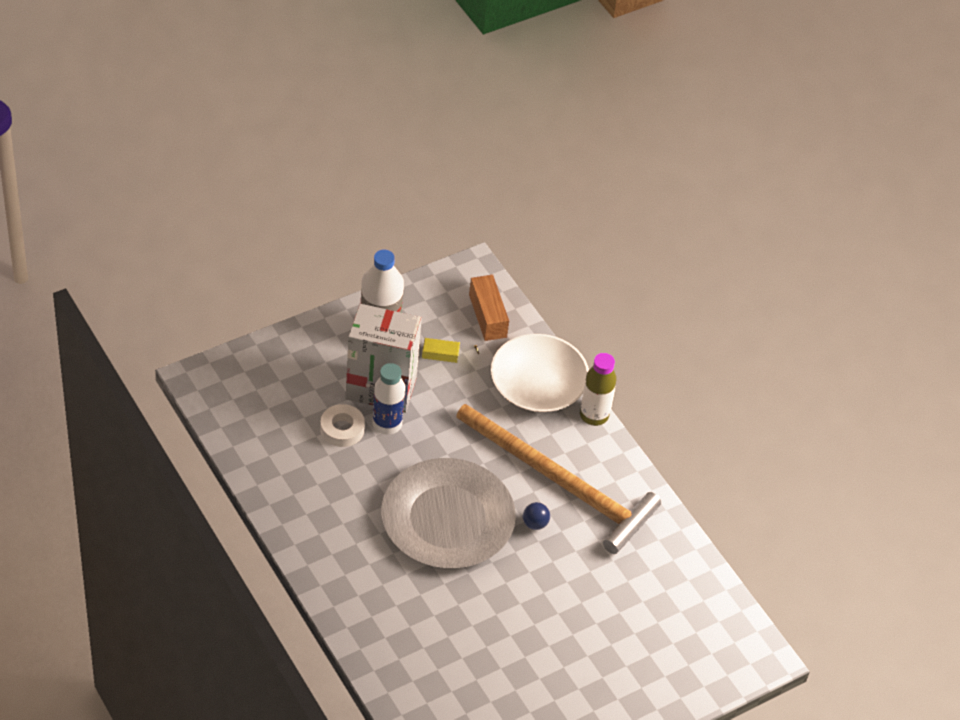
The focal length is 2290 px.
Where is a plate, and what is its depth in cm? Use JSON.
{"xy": [448, 513], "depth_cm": 327.9}
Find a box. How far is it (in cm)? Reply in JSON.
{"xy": [380, 348], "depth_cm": 328.9}
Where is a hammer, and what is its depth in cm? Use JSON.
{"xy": [568, 481], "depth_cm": 330.7}
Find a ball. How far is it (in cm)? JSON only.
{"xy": [536, 516], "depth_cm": 324.8}
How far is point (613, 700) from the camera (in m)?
3.110
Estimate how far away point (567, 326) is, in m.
4.595
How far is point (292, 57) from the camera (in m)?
5.019
